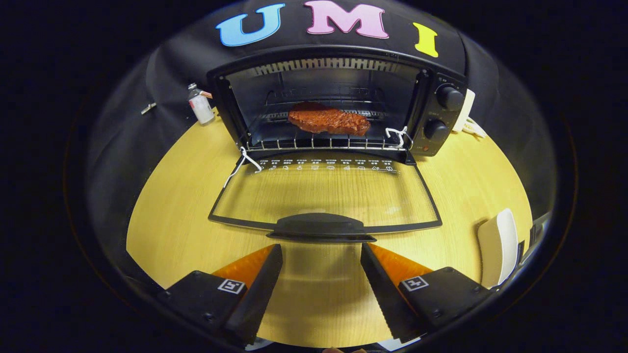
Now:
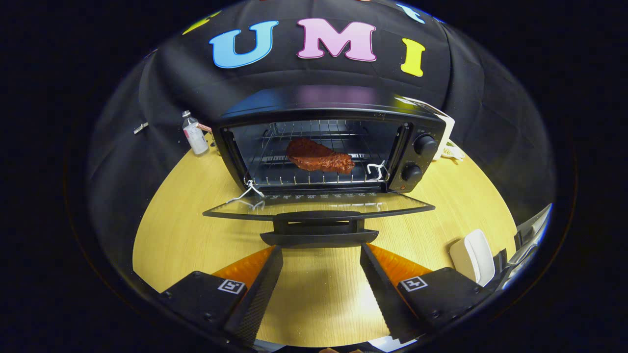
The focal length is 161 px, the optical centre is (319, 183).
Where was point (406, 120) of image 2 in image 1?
[425, 66]
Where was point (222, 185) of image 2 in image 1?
[223, 147]
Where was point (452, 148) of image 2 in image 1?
[473, 125]
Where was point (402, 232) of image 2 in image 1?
[426, 202]
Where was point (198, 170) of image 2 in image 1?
[202, 137]
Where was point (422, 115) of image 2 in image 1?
[441, 64]
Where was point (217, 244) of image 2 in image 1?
[206, 209]
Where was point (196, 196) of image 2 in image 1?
[196, 163]
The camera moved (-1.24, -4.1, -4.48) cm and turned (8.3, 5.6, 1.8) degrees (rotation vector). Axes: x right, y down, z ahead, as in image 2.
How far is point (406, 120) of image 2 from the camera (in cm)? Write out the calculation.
Match in image 1: (425, 66)
Lens distortion: too large to triangulate
Depth by eye: about 16.3 cm
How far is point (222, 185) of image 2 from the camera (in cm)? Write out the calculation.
Match in image 1: (223, 147)
Lens distortion: too large to triangulate
Depth by eye: about 33.0 cm
